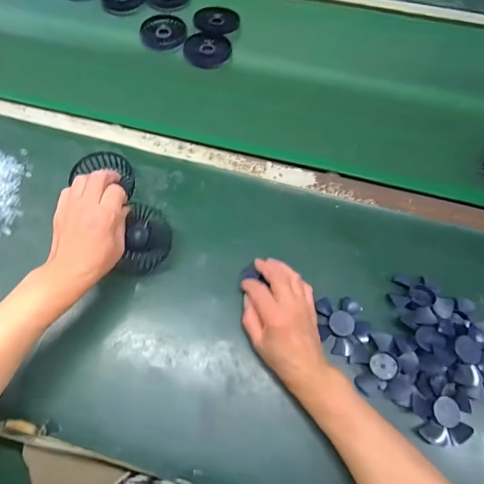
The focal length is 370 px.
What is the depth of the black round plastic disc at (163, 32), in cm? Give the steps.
Endpoints: (139, 32), (186, 32)
Actual size ≈ 8.9 cm
Size in pixels = 186 - 139 = 47 px
Depth = focal length · actual size / size in pixels = 370 · 8.9 / 47 = 70.1 cm
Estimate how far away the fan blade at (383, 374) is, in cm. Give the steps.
Endpoints: (397, 336), (398, 405)
Actual size ≈ 8.2 cm
Size in pixels = √((398 - 397)² + (405 - 336)²) = 69 px
Depth = focal length · actual size / size in pixels = 370 · 8.2 / 69 = 44.0 cm
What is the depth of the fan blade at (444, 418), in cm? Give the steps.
Endpoints: (415, 430), (473, 430)
Actual size ≈ 6.7 cm
Size in pixels = 473 - 415 = 58 px
Depth = focal length · actual size / size in pixels = 370 · 6.7 / 58 = 42.7 cm
